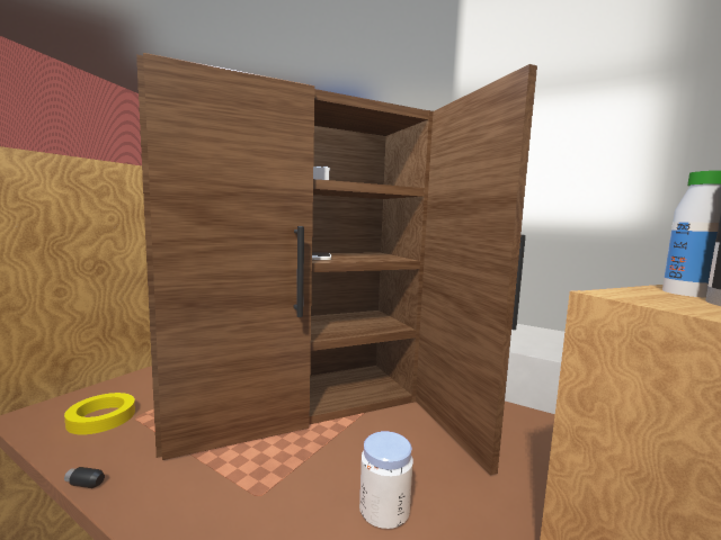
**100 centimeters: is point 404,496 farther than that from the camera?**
no

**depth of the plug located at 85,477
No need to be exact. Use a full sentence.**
The range from the camera to the plug located at 85,477 is 52 centimeters.

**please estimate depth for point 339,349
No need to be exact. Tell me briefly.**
The photo places point 339,349 at a depth of 90 centimeters.

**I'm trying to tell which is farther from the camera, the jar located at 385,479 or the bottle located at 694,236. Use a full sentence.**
Given the jar located at 385,479 and the bottle located at 694,236, the farther one from the lens is the jar.

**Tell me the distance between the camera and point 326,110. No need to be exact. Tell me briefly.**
Point 326,110 has a depth from the camera of 68 centimeters.

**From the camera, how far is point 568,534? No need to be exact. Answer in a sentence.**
The distance between the camera and point 568,534 comes out to 39 centimeters.

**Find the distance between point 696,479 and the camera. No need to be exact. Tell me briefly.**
Point 696,479 lies at roughly 29 centimeters from the camera.

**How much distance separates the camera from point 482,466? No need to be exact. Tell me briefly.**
From the lens, point 482,466 is about 59 centimeters away.

